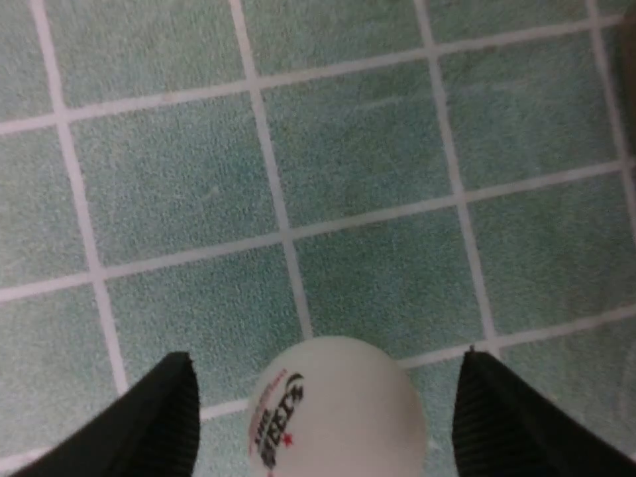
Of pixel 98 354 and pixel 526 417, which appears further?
pixel 98 354

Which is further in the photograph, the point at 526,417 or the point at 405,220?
the point at 405,220

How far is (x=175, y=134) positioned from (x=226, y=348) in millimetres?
56

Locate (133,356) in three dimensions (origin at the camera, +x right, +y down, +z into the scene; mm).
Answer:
(-46, 29, 149)

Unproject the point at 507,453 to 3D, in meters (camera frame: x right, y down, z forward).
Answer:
(0.029, 0.032, 0.090)

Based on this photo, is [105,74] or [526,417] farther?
[105,74]

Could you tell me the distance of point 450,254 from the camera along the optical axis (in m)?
0.16

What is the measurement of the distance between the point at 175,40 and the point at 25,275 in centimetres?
7.0

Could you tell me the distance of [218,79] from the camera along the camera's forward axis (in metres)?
0.16

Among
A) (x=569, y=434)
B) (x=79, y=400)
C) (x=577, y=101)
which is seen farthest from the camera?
(x=577, y=101)

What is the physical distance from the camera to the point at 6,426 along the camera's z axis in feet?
0.47

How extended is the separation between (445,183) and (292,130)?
4.4 centimetres

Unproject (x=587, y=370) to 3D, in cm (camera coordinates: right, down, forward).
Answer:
(7.4, 3.6, 16.5)

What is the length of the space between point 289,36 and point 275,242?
0.179 ft

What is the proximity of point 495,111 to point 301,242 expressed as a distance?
0.211 feet

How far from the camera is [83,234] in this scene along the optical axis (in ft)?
0.49

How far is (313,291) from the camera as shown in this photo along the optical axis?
156 millimetres

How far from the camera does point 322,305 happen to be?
0.16 metres

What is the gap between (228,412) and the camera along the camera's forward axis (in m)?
0.15

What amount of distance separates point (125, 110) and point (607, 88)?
13.2cm

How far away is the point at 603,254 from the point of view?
0.17m

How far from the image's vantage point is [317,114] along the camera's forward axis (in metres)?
0.16

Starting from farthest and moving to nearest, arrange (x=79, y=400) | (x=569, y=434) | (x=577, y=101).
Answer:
(x=577, y=101)
(x=79, y=400)
(x=569, y=434)
